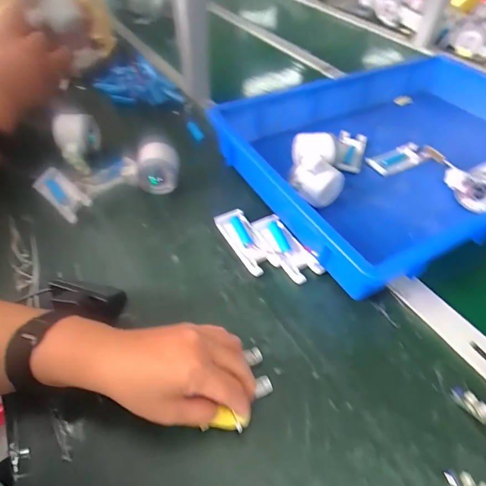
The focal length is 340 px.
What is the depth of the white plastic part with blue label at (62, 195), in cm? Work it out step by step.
Endpoints: (35, 180), (77, 220)
Actual size ≈ 8.4 cm
Apparent size = √((77 - 35)² + (220 - 180)²) = 58 px
Distance = focal length · actual size / apparent size = 340 · 8.4 / 58 = 49.2 cm
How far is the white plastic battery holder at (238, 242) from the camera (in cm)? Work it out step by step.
Endpoints: (225, 212), (262, 274)
Actual size ≈ 9.4 cm
Apparent size = √((262 - 225)² + (274 - 212)²) = 72 px
Distance = focal length · actual size / apparent size = 340 · 9.4 / 72 = 44.4 cm
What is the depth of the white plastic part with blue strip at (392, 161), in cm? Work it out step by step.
Endpoints: (370, 167), (421, 148)
Actual size ≈ 9.1 cm
Apparent size = √((421 - 370)² + (167 - 148)²) = 54 px
Distance = focal length · actual size / apparent size = 340 · 9.1 / 54 = 57.3 cm
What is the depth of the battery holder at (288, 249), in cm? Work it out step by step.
Endpoints: (256, 220), (305, 282)
Actual size ≈ 10.1 cm
Apparent size = √((305 - 256)² + (282 - 220)²) = 79 px
Distance = focal length · actual size / apparent size = 340 · 10.1 / 79 = 43.5 cm
